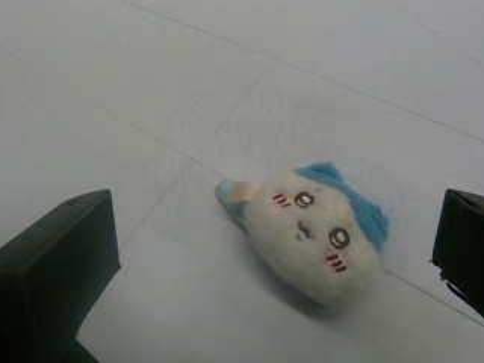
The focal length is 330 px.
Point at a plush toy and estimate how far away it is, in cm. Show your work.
Pixel: (312, 232)
Endpoints: (262, 182), (371, 280)
Size in the image = sqrt((371 - 262)^2 + (280 - 182)^2) = 147 px
Physical size ≈ 6.2 cm
Distance from the camera = focal length * physical size / size in the image = 330 * 6.2 / 147 = 13.9 cm
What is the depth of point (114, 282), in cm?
17.0
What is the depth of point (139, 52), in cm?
24.5
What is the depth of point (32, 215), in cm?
19.3
